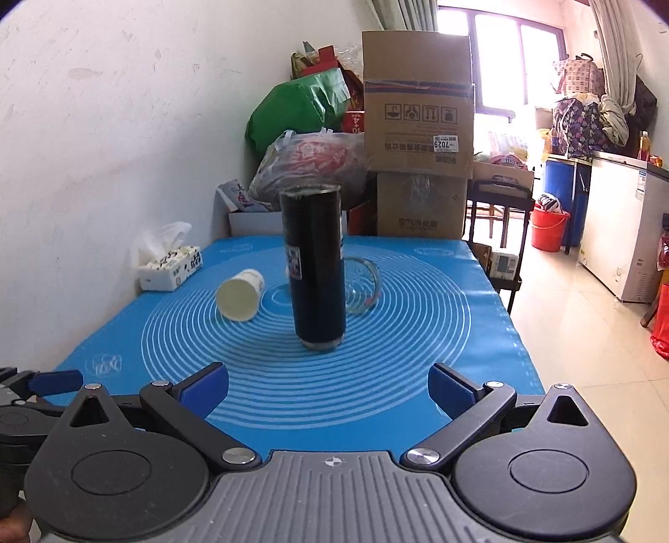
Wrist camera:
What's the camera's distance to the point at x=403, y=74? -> The depth is 57.4 centimetres.
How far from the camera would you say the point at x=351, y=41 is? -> Looks like 127.9 centimetres.
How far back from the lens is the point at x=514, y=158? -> About 72.8 centimetres from the camera.
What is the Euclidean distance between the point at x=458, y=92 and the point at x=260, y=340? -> About 65.9 centimetres, straight-line.
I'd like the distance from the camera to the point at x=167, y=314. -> 48.4 centimetres from the camera.
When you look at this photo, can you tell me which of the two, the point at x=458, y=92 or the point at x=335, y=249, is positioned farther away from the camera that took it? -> The point at x=458, y=92, by depth.
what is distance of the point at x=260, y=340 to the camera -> Close to 41.4 centimetres.
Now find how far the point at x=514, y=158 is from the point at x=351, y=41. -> Around 119.4 centimetres.
